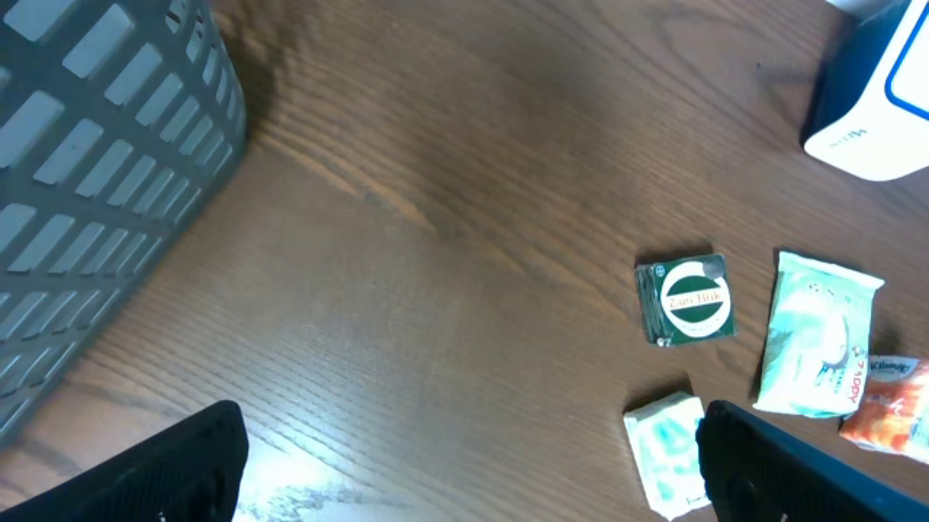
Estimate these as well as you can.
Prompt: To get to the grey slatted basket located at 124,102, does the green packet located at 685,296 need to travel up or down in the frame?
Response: up

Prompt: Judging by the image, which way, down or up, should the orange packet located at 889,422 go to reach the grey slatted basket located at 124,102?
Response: up

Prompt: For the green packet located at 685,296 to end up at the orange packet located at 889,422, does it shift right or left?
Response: right

